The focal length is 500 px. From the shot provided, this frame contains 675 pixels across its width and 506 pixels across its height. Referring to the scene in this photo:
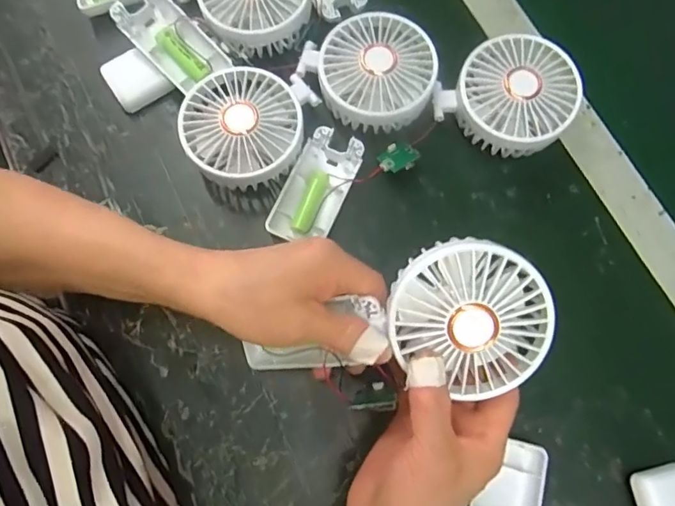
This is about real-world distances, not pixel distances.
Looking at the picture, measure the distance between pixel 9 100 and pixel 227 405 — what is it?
12.07 inches

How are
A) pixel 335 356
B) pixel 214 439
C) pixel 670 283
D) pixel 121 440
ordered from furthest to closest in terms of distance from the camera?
pixel 670 283 → pixel 214 439 → pixel 335 356 → pixel 121 440

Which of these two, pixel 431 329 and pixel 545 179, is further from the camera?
pixel 545 179

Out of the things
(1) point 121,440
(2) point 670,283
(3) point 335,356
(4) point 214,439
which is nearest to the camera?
(1) point 121,440

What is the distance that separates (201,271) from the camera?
0.850 feet

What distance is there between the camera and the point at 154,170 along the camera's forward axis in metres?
0.375

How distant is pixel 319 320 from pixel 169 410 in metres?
0.155

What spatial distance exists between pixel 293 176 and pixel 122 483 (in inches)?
9.05

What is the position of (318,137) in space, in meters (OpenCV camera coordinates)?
(-0.015, -0.089, 0.382)

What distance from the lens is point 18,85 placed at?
1.345ft

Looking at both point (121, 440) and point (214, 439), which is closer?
point (121, 440)

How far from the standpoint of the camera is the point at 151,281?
262mm

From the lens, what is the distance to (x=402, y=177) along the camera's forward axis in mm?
390

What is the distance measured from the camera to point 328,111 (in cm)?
39.0

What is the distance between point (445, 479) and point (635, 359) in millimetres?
198

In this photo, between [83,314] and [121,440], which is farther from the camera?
[83,314]

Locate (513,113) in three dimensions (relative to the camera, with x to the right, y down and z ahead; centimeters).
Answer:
(13.0, -10.3, 36.6)

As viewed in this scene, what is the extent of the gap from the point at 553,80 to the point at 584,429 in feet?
0.822

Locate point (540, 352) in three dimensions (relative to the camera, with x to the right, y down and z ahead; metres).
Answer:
(0.109, 0.053, 0.266)

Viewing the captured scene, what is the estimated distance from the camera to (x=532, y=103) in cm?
36.1

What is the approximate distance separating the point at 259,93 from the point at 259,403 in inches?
8.69

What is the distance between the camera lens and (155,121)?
398 millimetres

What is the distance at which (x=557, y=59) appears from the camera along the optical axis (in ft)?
1.200
